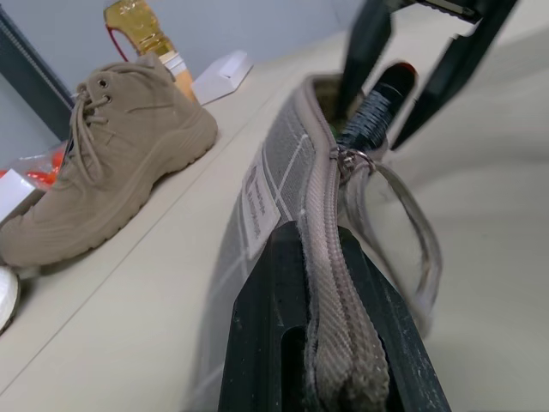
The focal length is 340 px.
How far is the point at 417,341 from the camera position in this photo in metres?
0.061

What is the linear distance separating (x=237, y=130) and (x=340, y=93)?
27.6cm

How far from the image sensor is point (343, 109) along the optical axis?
16.9 centimetres

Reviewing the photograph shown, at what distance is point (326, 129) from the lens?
0.357 ft

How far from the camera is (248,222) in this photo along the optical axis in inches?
5.49

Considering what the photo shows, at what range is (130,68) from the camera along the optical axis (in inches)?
13.72

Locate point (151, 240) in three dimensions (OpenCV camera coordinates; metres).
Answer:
(-0.105, 0.029, 0.296)

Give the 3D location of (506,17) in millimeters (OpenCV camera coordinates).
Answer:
(107, -86, 151)

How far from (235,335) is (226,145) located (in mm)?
355

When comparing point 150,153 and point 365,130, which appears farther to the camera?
point 150,153

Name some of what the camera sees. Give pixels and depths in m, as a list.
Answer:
- grid pouch (283,163): 0.122 m

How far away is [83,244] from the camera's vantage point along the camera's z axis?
32.1 centimetres

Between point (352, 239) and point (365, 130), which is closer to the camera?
point (352, 239)

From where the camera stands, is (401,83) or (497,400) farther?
(401,83)

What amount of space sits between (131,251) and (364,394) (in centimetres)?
28.0

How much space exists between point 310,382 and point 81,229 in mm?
324

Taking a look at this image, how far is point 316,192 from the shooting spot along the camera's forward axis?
0.272ft

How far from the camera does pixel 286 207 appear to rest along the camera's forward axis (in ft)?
0.359
